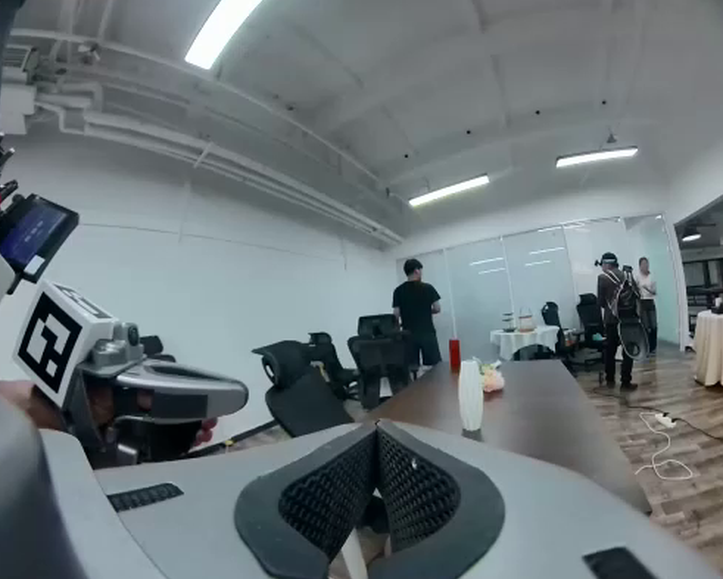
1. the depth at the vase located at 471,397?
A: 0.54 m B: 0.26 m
A
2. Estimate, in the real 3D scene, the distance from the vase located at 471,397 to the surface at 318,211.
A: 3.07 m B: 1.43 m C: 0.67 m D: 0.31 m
A
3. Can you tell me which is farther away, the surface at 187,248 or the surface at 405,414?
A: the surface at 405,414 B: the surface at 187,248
B
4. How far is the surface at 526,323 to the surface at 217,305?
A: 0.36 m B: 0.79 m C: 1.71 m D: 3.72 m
D
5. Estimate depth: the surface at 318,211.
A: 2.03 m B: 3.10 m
B
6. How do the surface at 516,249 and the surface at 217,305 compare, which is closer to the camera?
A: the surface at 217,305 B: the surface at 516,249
A
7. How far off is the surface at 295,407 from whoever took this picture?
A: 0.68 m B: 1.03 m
A
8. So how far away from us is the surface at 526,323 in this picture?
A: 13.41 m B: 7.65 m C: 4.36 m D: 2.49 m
D
